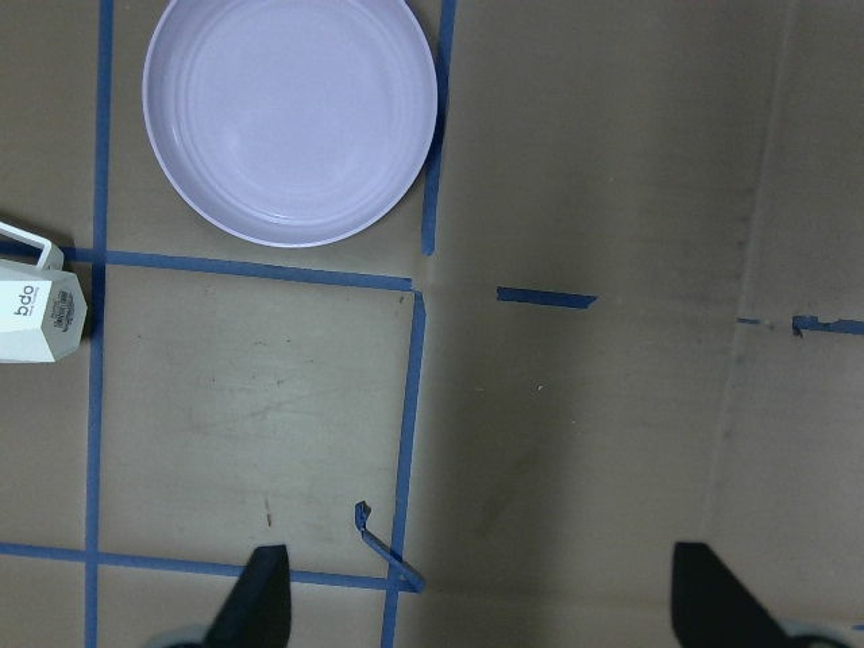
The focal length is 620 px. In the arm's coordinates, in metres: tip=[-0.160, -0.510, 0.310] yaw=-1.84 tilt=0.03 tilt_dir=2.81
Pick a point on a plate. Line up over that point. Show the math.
Plate: at (289, 108)
Where the gripper would land: (453, 347)
Offset right in the image: about -0.115 m
Offset up in the image: about 0.174 m
Image right, in the arm's axes = (cos(yaw), sin(yaw)) = (cos(-1.84), sin(-1.84)) = (-0.266, -0.964)
Image up, in the arm's axes = (-sin(yaw), cos(yaw)) = (0.964, -0.266)
Move = offset right * image right + offset up * image up = -0.115 * (-0.266, -0.964) + 0.174 * (0.964, -0.266) = (0.198, 0.065) m
Target = tip + move = (-0.160, -0.510) + (0.198, 0.065) = (0.038, -0.445) m
Length of the move = sqrt(0.198^2 + 0.065^2) = 0.208 m
Already lined up (within 0.02 m)? 0.208 >= 0.02, so no
